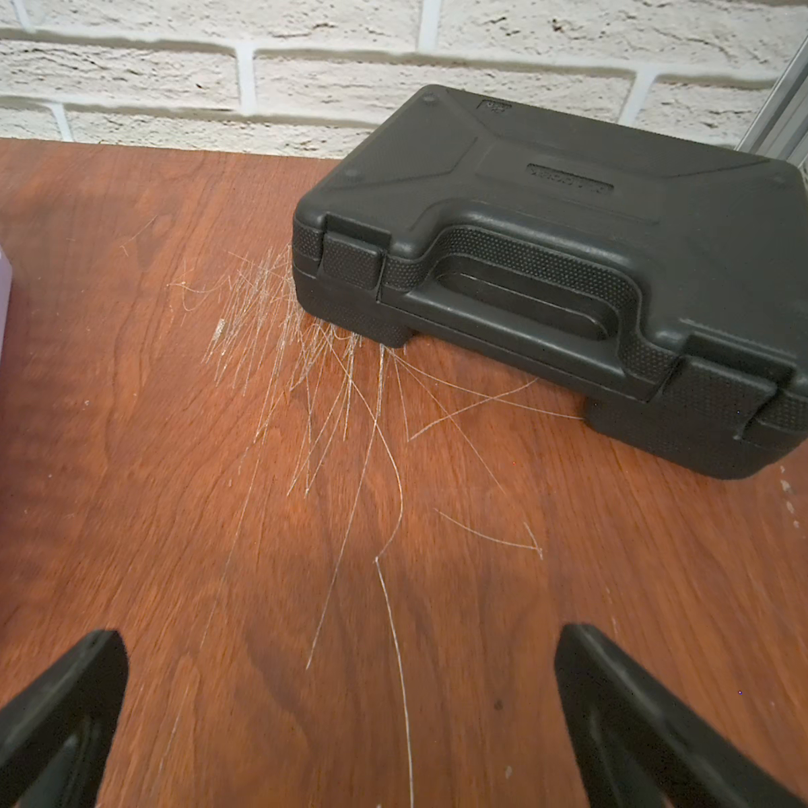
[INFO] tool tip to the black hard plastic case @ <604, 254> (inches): 7.0
